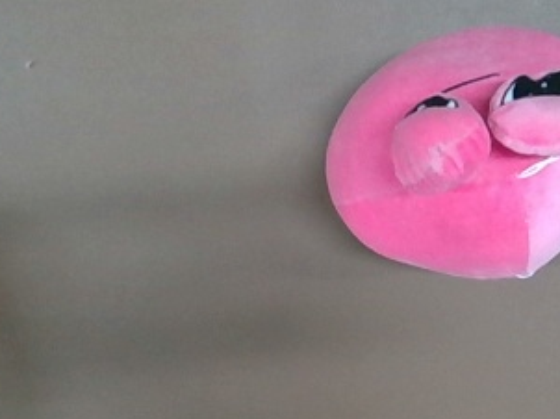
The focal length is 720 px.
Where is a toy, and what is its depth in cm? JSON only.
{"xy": [479, 151], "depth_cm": 33.1}
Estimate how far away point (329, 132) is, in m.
0.51
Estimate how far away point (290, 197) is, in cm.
52.1
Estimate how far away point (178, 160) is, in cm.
51.8
